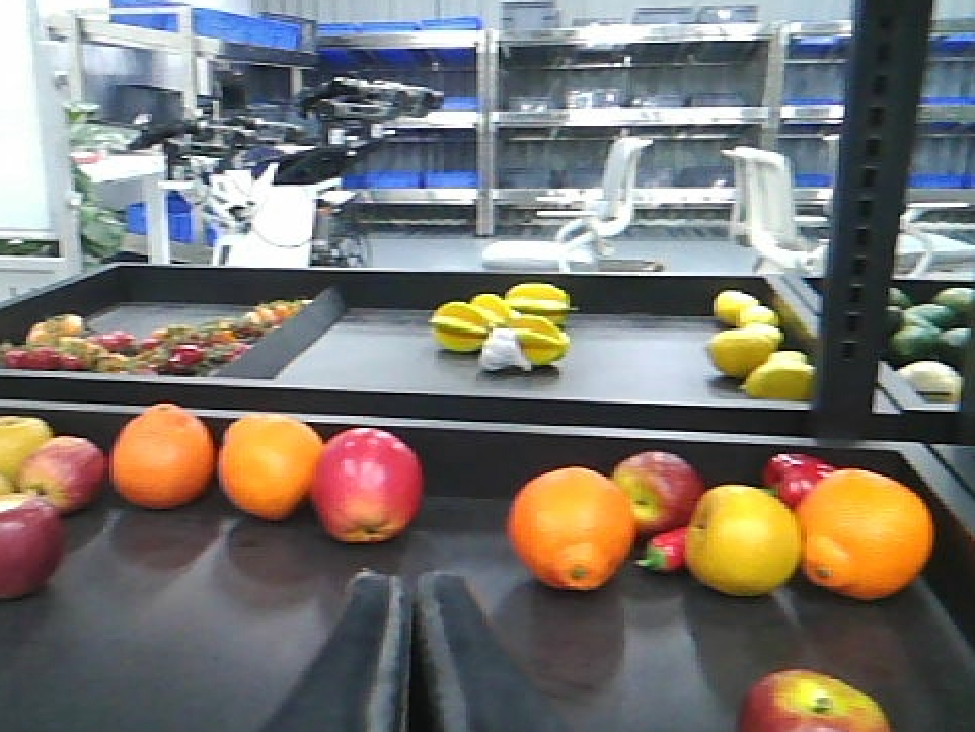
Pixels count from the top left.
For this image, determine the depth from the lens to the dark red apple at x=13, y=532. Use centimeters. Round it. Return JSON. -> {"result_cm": 75}
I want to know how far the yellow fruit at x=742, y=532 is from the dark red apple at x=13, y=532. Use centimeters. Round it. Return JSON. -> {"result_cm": 54}
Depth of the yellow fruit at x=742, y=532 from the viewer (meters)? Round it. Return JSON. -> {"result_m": 0.73}
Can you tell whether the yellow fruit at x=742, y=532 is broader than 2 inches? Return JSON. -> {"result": true}
